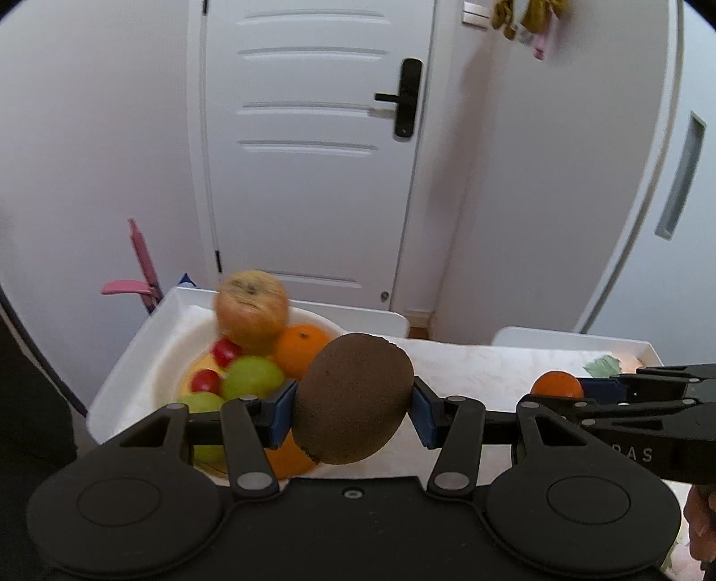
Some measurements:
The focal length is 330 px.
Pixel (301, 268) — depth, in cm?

Roughly 135.5 cm.

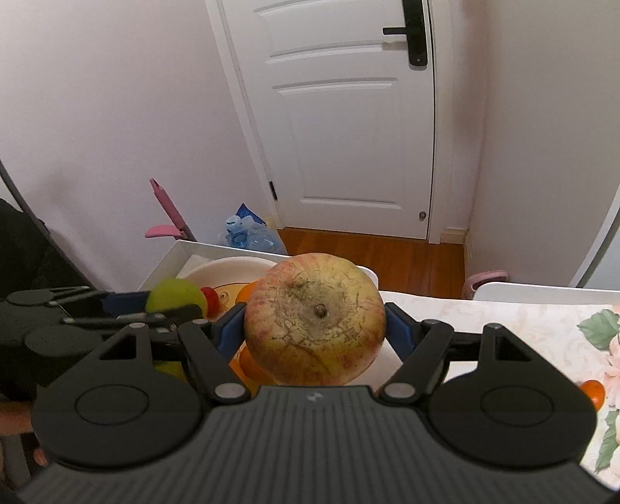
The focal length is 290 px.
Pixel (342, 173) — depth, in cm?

Roughly 123.5 cm.

